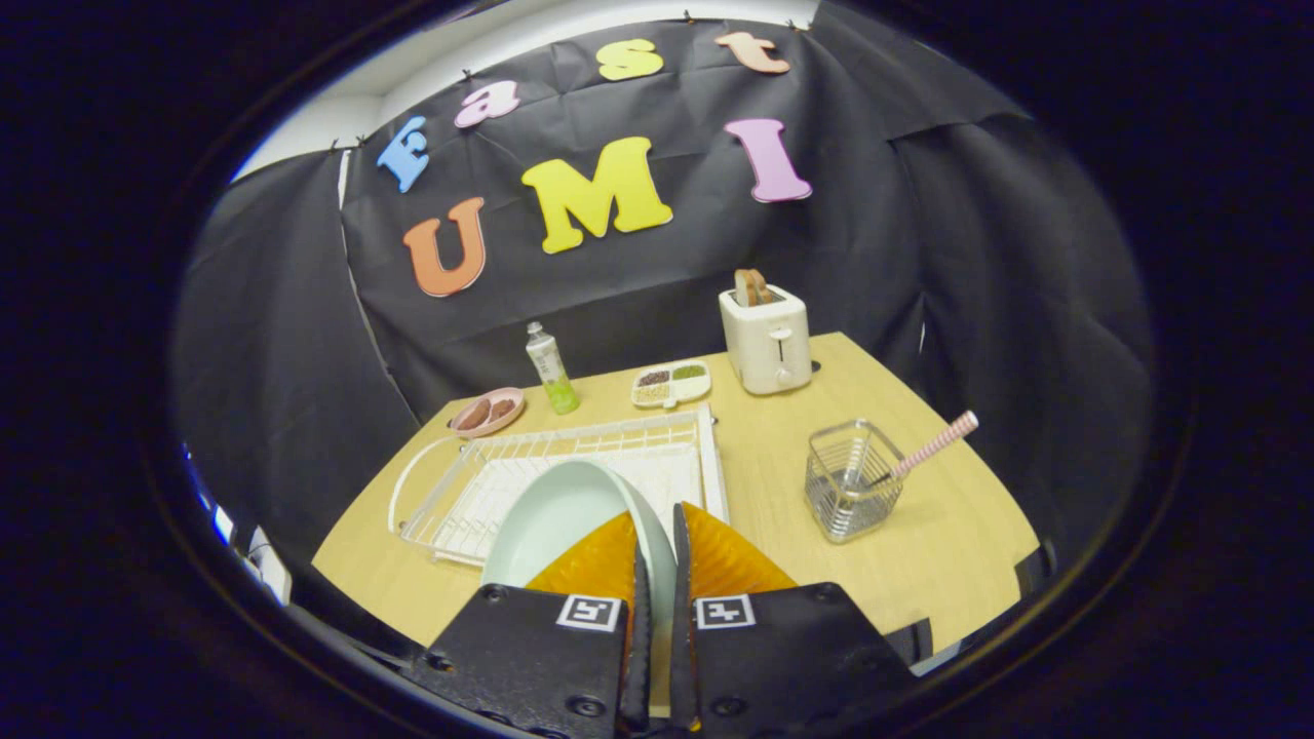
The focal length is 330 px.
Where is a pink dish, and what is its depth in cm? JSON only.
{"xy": [487, 412], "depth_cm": 74.0}
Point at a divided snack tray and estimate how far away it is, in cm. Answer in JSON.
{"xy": [669, 384], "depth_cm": 69.5}
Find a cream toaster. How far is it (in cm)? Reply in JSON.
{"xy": [764, 338], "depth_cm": 52.2}
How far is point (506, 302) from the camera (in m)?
0.817
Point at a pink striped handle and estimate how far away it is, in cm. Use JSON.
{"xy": [934, 444], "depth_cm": 19.6}
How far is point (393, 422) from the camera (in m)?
0.859
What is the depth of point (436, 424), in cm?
77.1
